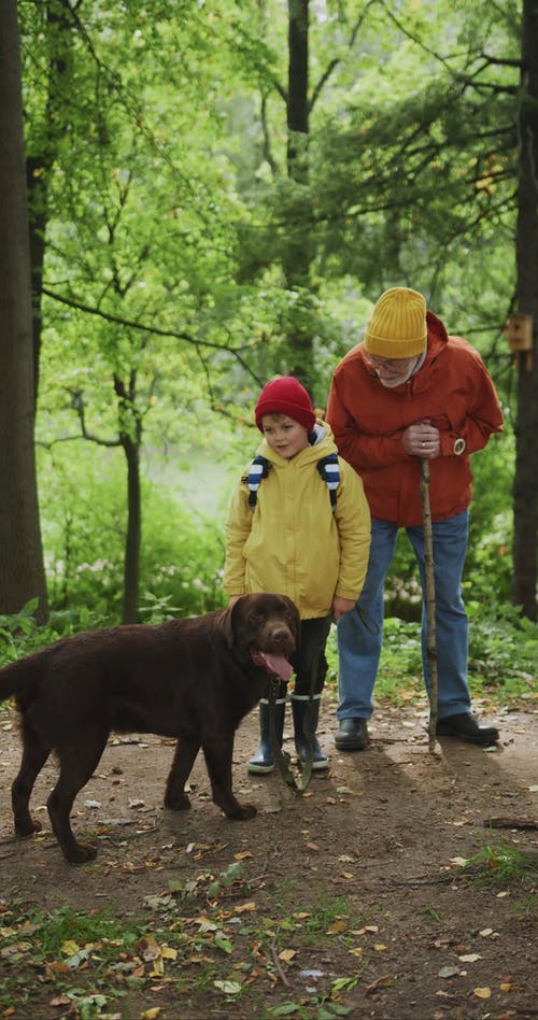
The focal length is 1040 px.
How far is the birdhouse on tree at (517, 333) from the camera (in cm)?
1014.1
